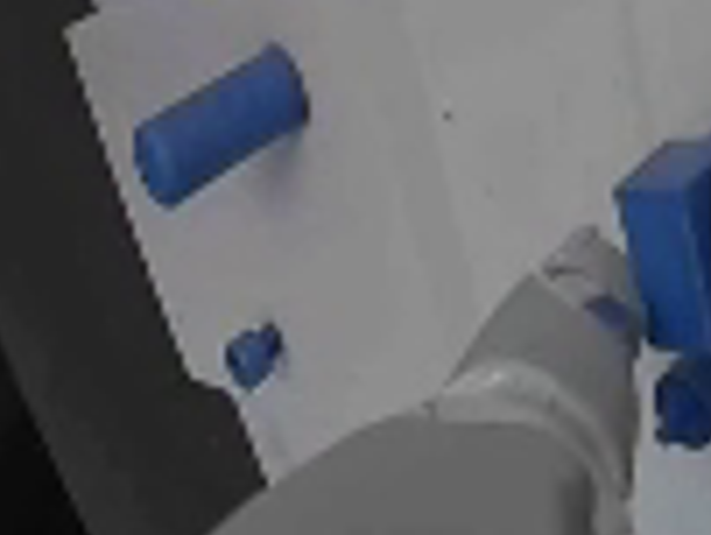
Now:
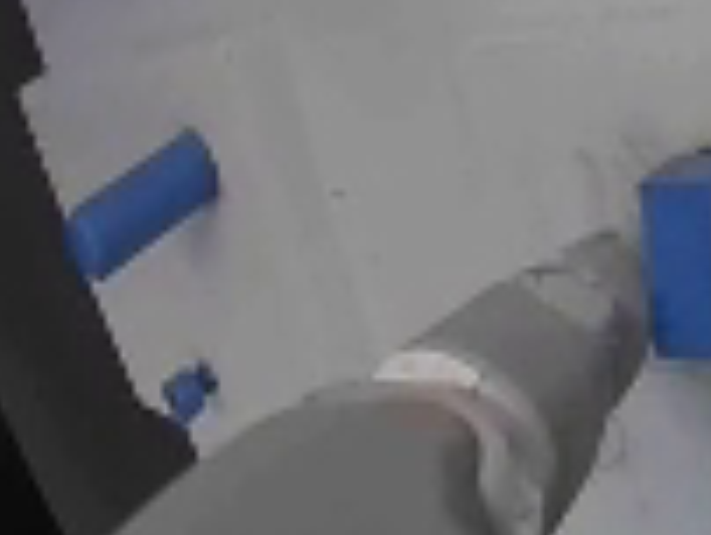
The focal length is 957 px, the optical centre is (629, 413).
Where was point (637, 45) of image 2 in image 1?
out of view
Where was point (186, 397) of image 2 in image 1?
[248, 362]
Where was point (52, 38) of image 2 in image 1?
out of view
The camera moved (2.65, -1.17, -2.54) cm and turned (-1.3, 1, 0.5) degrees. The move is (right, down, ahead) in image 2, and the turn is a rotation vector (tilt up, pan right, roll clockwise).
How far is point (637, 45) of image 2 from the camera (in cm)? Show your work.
In image 1: out of view, so can't triangulate
Estimated depth ~ 13.6 cm
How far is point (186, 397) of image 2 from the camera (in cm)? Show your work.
In image 1: (248, 362)
Lens distortion: too large to triangulate
Estimated depth ~ 26.3 cm
